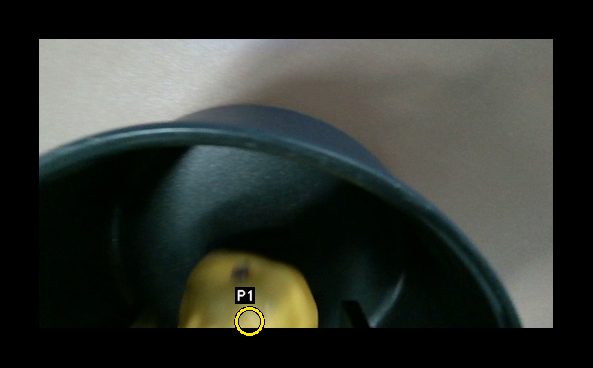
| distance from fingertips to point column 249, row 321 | 33 mm |
